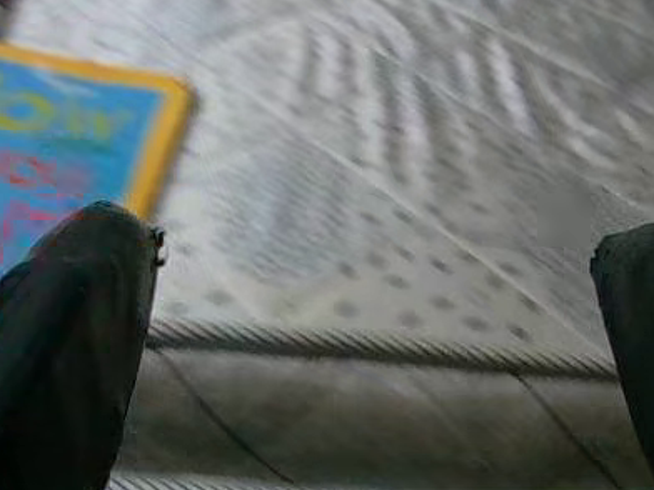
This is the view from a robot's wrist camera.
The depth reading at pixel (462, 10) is 48.6 centimeters.
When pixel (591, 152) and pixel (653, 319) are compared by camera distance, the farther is pixel (591, 152).
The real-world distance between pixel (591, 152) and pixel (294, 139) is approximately 16.7 centimeters.
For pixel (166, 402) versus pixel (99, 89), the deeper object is pixel (99, 89).
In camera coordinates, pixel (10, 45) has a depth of 36.9 centimeters.
